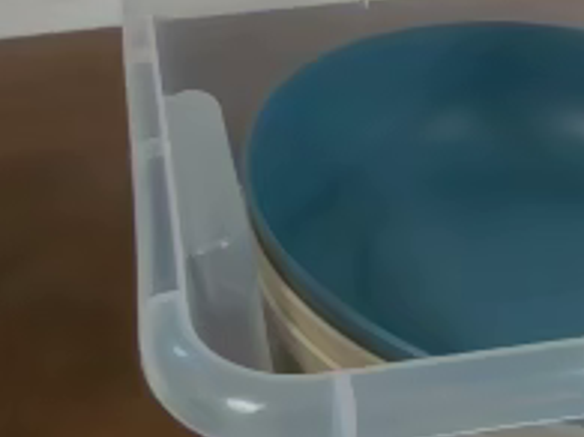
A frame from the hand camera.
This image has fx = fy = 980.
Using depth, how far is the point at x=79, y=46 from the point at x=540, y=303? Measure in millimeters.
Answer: 356 mm
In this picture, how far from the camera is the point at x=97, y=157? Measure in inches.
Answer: 18.9 in
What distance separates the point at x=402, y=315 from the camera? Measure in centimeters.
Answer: 32.9 cm
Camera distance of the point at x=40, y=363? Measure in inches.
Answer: 14.2 in
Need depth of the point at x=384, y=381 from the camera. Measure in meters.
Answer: 0.156 m
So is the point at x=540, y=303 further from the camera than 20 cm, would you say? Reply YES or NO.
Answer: YES
